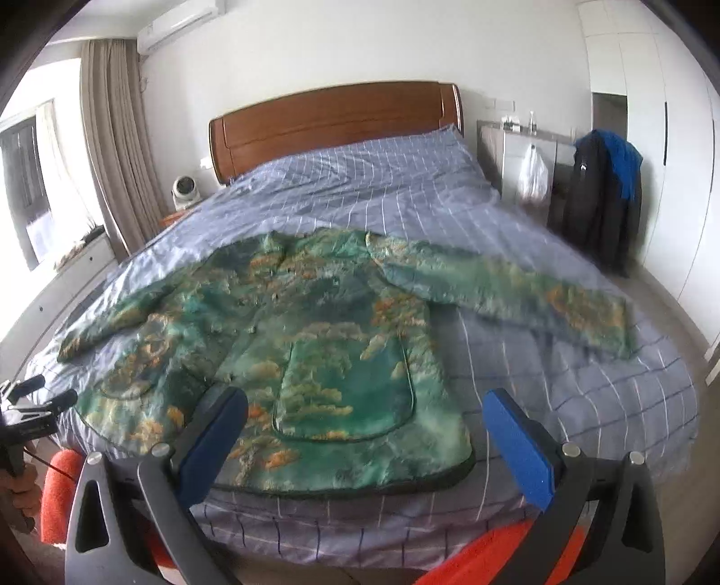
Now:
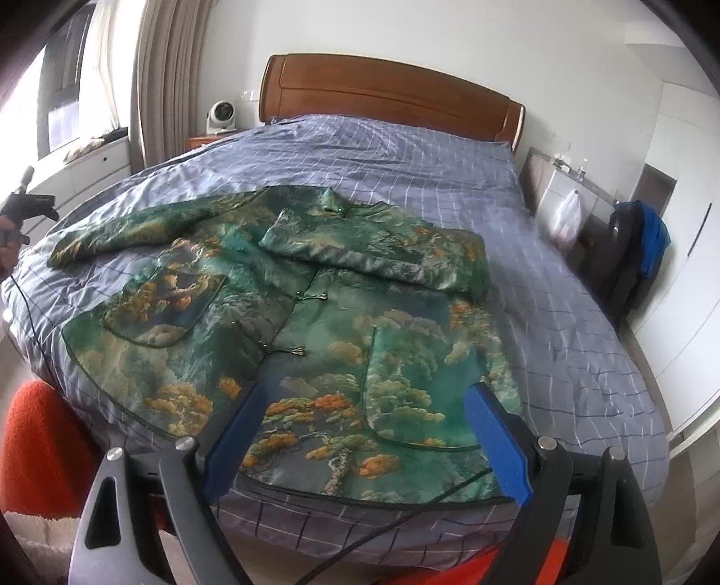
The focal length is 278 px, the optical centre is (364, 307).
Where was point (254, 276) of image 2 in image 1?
[200, 329]
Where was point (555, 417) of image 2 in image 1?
[516, 382]
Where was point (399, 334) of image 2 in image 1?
[312, 344]
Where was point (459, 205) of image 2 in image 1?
[404, 203]
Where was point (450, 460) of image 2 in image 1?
[354, 449]
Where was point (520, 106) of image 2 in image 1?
[451, 85]
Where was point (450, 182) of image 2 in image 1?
[399, 183]
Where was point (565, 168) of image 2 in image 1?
[515, 127]
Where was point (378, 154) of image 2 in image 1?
[329, 181]
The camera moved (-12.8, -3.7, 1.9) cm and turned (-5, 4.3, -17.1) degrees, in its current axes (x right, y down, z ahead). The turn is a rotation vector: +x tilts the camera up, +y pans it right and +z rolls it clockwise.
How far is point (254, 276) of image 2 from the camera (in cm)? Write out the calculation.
Match in image 1: (200, 329)
Lens distortion: too large to triangulate
Depth by eye ≈ 32.6 cm
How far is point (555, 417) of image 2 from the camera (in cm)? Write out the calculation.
Match in image 1: (516, 382)
Lens distortion: too large to triangulate
Depth by eye ≈ 28.0 cm
